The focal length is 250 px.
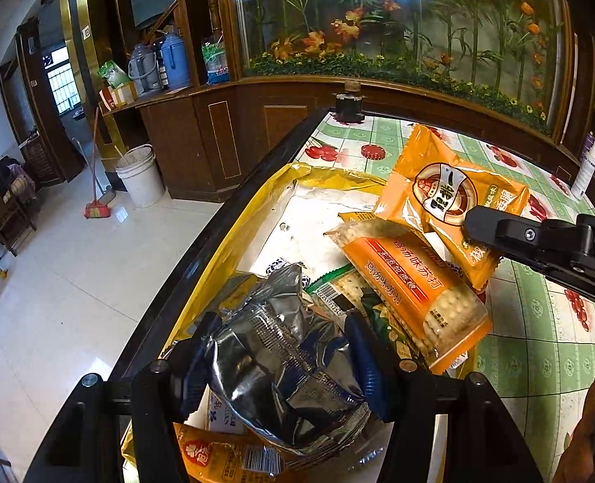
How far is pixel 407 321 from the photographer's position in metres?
0.126

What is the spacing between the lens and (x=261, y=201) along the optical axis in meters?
0.215

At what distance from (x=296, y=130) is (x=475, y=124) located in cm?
104.9

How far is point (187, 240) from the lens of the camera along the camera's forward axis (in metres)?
1.315

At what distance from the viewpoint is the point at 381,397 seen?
0.208 feet

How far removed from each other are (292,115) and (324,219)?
109.7 centimetres

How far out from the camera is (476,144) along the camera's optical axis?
43.6cm

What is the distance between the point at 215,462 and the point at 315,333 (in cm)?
8.8

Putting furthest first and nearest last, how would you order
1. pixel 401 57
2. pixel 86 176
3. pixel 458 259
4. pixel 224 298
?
pixel 86 176, pixel 401 57, pixel 224 298, pixel 458 259

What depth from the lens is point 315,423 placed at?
0.236 feet

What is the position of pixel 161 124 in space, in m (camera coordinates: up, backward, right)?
(0.681, -1.181, -0.767)

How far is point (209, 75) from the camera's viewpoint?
3.545 feet

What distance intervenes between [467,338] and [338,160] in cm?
30.5

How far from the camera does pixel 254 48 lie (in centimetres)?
101.2

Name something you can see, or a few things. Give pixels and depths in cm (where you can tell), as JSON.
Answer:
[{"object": "white bottle", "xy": [585, 171]}, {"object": "orange cracker pack", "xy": [413, 293], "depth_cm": 12.7}, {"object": "white bucket", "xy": [139, 178], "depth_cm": 141.2}, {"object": "crumpled silver foil pack", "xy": [287, 375], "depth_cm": 8.1}, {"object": "yellow-rimmed tray", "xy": [258, 198], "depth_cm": 21.3}, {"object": "dark jar", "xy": [348, 104], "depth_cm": 45.6}]

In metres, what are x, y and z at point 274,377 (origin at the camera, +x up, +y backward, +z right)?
(-0.048, -0.080, -0.008)

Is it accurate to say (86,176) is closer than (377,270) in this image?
No

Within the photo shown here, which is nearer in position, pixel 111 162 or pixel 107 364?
pixel 107 364
